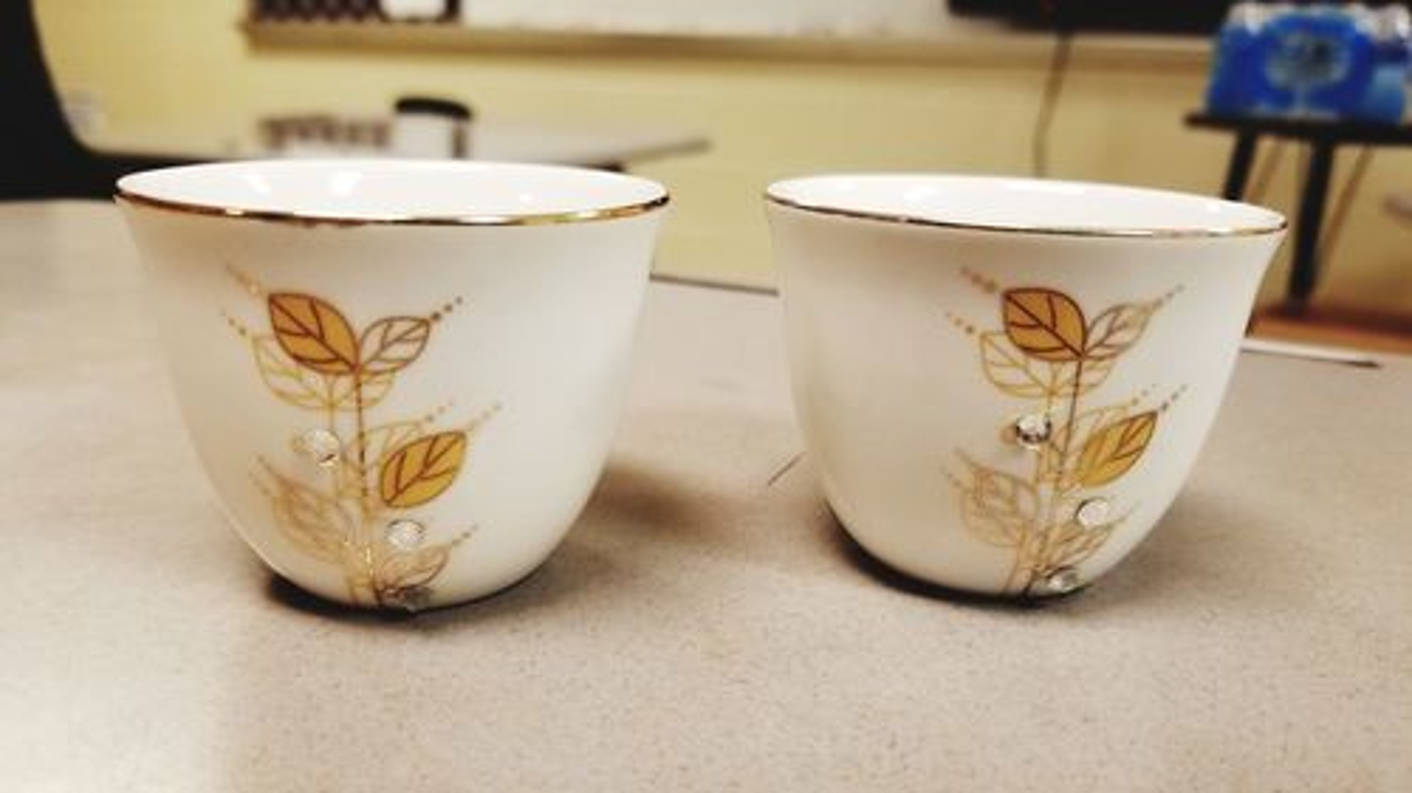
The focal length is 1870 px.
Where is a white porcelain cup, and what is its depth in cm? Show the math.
Pixel: (396, 359)
Opposite edges: (153, 303), (617, 410)
Size in the image = √((617 - 153)² + (410 - 303)²) = 476 px
Actual size ≈ 6.4 cm
Depth = focal length · actual size / size in the image = 1870 · 6.4 / 476 = 25.1 cm
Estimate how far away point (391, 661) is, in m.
0.250
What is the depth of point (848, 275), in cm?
26.7
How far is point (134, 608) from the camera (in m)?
0.262
